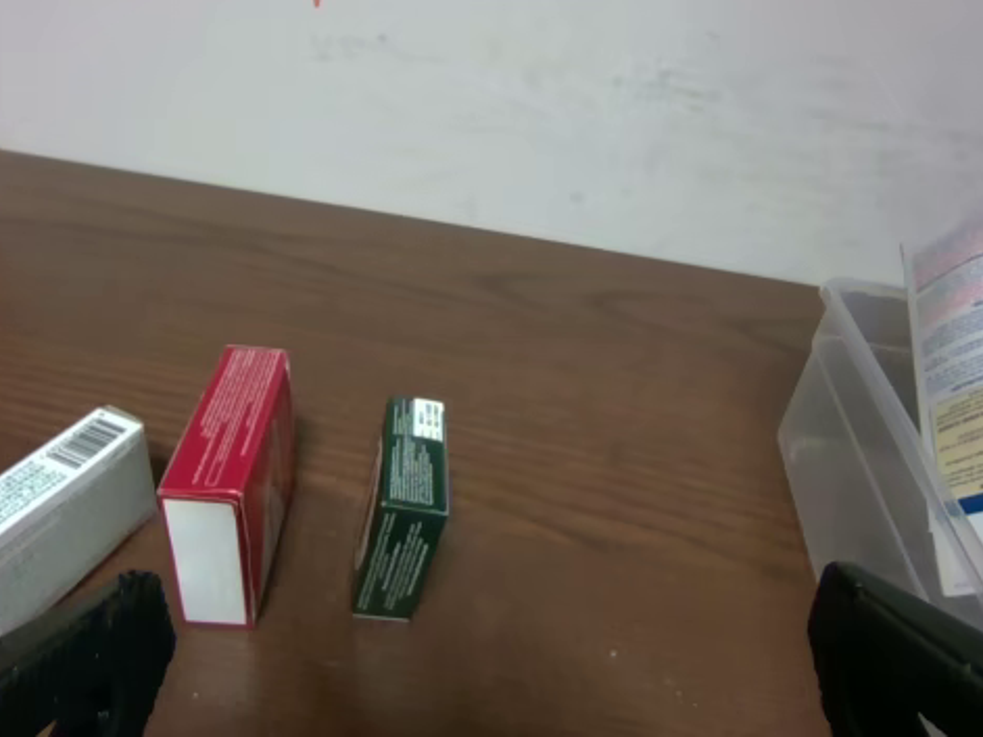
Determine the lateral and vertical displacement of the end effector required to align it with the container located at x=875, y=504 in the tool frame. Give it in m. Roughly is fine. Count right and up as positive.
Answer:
[0.17, -0.10]
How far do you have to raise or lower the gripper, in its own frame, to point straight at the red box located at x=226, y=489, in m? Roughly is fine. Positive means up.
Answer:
-0.06
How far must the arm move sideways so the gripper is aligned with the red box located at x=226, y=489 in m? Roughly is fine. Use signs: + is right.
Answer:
-0.08
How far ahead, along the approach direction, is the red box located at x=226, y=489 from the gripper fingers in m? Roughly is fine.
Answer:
0.11
